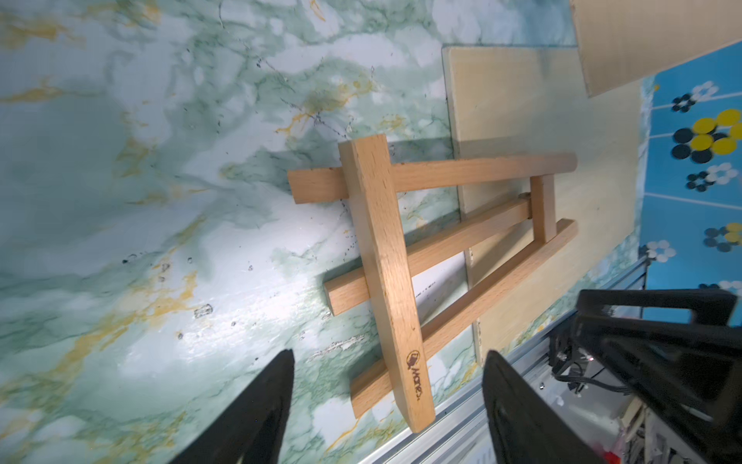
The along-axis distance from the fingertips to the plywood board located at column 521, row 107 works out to 9.4 in.
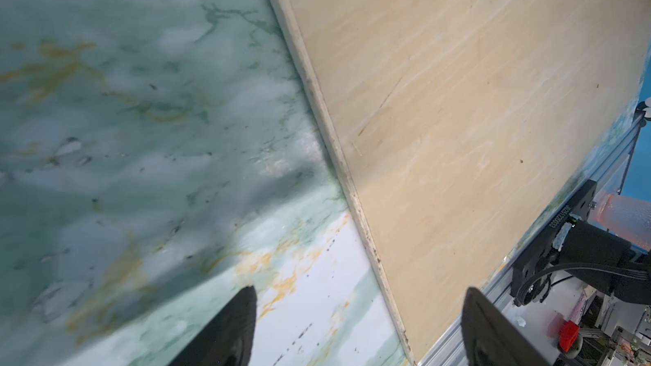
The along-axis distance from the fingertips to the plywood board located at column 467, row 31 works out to 3.5 in.
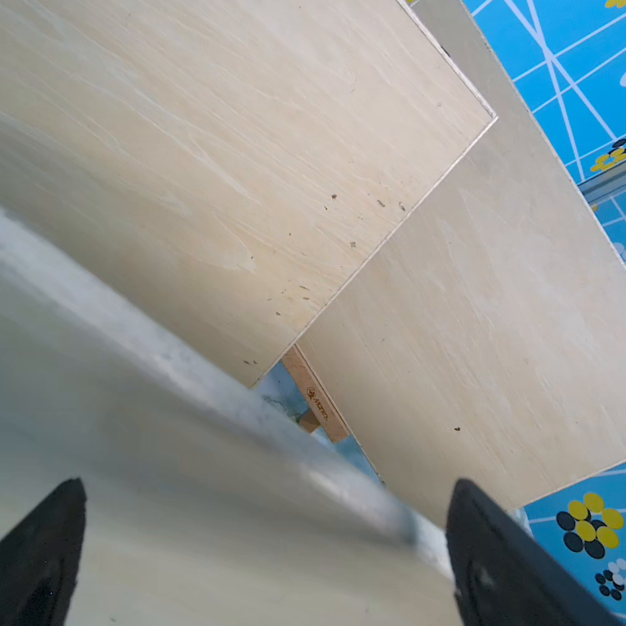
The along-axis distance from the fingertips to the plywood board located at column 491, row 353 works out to 10.7 in.
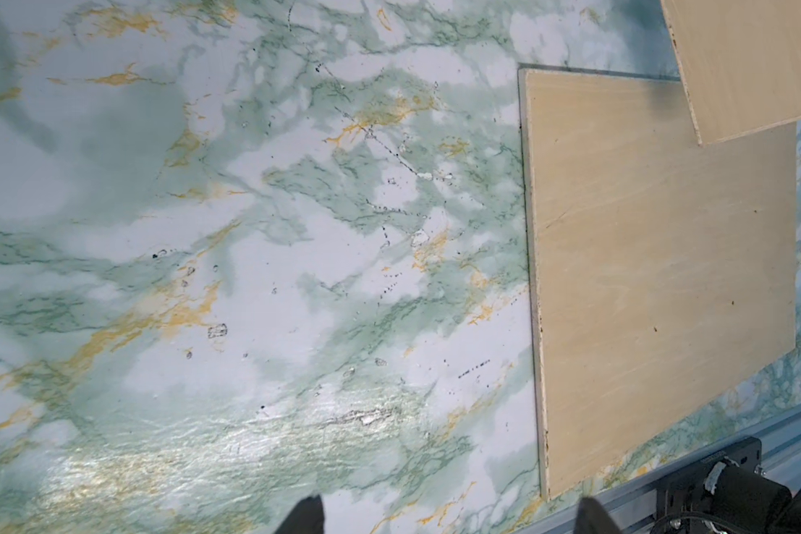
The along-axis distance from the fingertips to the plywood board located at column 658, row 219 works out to 13.6 in.
